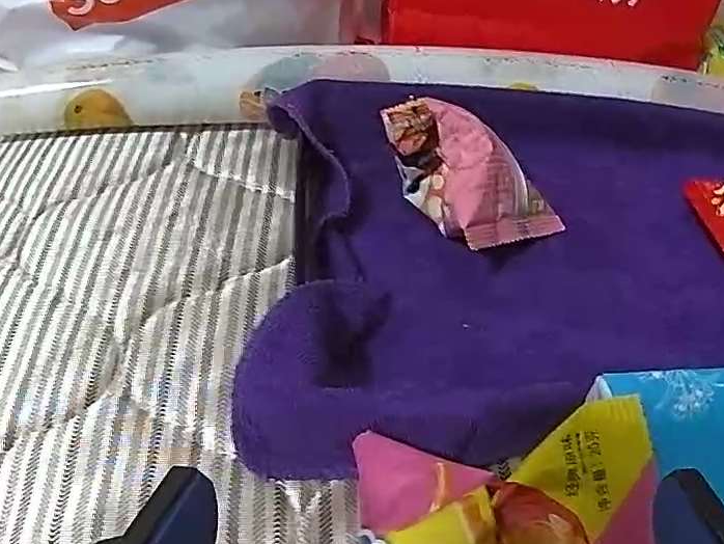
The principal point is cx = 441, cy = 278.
xyz of the pink snack packet relative to the camera, in centimetres, axes x right, y down, z forward. Answer: [1.8, -5.0, 26.4]
